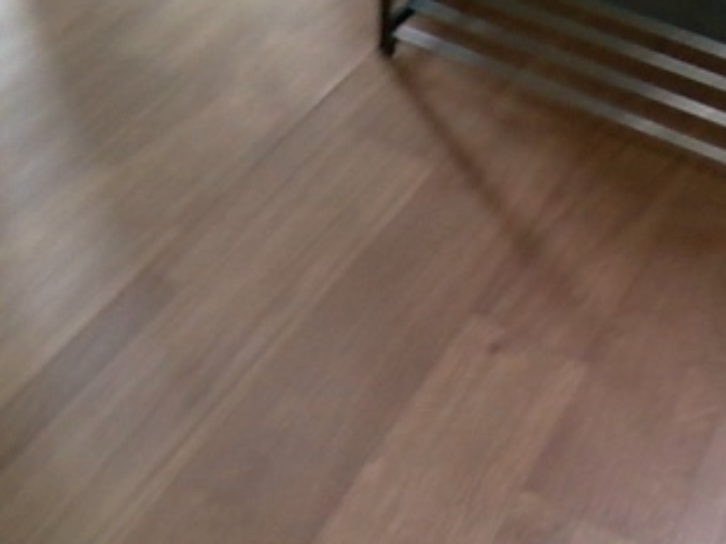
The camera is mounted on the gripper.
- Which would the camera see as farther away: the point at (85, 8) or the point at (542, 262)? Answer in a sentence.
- I'd go with the point at (85, 8).
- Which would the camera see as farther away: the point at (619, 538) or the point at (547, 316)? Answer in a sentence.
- I'd go with the point at (547, 316).
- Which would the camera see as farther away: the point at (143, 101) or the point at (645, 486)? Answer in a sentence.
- I'd go with the point at (143, 101).
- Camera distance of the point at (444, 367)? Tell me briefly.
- 688 mm, roughly.
